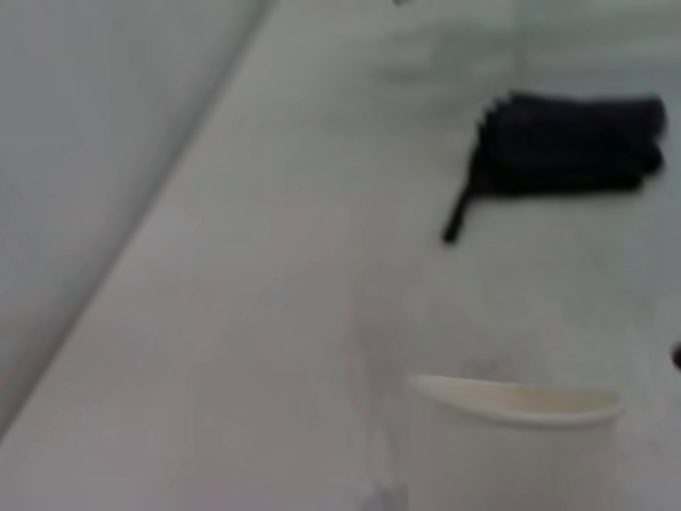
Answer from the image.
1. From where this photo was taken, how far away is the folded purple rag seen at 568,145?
397mm
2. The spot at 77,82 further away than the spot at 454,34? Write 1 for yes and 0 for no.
0
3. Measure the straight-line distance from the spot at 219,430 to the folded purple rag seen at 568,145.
265mm
